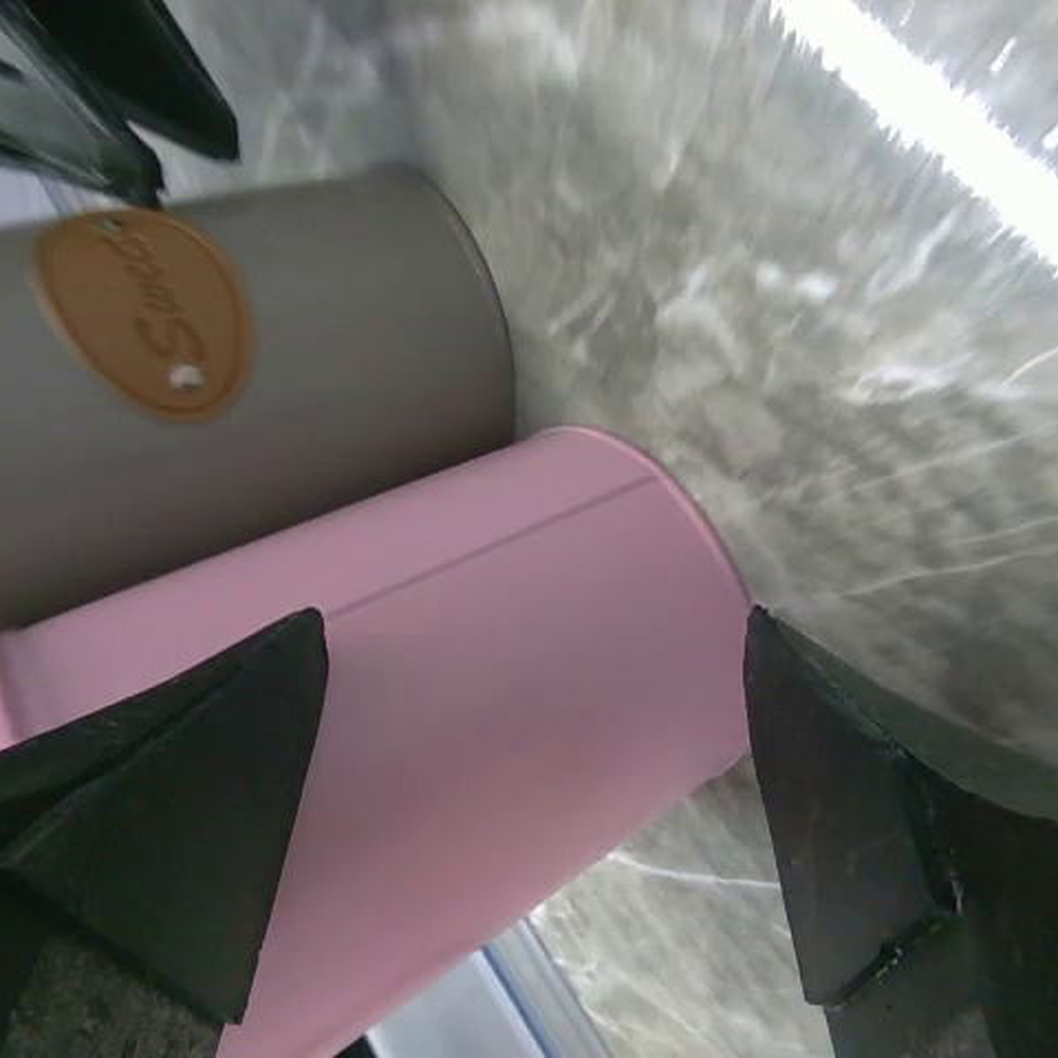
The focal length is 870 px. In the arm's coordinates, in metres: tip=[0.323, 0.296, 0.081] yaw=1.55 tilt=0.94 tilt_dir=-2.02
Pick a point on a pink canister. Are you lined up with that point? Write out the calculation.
Pink canister: pixel (457, 662)
Where the gripper would land if lowered straight down: (777, 513)
Error right in the image ~ -0.017 m
Error up in the image ~ -0.015 m
Image right, in the arm's axes = (cos(yaw), sin(yaw)) = (cos(1.55), sin(1.55)) = (0.021, 1.000)
Image up, in the arm's axes = (-sin(yaw), cos(yaw)) = (-1.000, 0.021)
Move = error right * image right + error up * image up = -0.017 * (0.021, 1.000) + (-0.015) * (-1.000, 0.021) = (0.015, -0.017) m
New position = tip + move = (0.323, 0.296) + (0.015, -0.017) = (0.338, 0.279) m
Length of the move = sqrt(0.015**2 + (-0.017)**2) = 0.023 m
Lined up (within 0.02 m)? 0.023 >= 0.02, so no
